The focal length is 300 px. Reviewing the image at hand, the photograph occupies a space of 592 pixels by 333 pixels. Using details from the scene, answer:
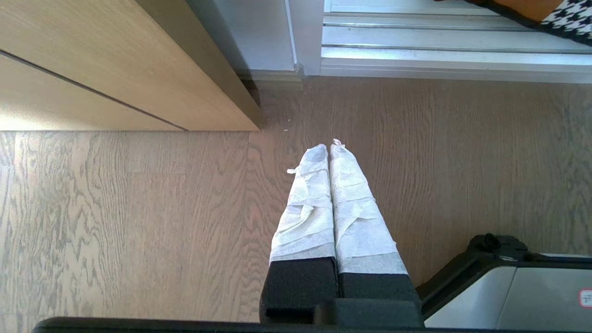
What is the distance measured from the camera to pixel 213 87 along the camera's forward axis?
1.154 ft

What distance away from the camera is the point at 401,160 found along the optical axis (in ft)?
2.06

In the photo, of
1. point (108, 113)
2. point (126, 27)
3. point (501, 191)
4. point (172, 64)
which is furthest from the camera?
point (501, 191)

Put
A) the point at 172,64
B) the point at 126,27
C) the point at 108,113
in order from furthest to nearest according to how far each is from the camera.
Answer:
the point at 108,113, the point at 172,64, the point at 126,27

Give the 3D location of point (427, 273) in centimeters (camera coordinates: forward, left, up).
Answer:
(61.6, -26.8, -21.0)

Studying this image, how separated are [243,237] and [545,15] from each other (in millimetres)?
694

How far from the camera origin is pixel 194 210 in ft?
2.09

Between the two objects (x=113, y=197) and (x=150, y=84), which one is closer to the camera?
(x=150, y=84)

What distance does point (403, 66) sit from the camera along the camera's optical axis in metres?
0.59

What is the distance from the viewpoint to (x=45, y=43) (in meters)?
0.24

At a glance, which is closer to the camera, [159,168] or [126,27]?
[126,27]

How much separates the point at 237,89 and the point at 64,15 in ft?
0.81

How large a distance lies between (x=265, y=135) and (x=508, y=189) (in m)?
0.52

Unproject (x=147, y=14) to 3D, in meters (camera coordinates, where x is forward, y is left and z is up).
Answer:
(0.199, 0.099, 0.104)

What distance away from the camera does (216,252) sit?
631 mm

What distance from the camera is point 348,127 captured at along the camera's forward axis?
2.081 feet

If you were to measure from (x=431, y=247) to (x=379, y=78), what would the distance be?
1.209 feet

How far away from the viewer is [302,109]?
2.095 feet

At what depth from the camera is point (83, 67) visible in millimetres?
287

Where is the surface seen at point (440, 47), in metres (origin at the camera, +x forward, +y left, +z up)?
(0.566, -0.273, 0.233)

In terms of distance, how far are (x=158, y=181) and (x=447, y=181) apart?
0.61m

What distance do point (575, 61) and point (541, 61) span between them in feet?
0.19
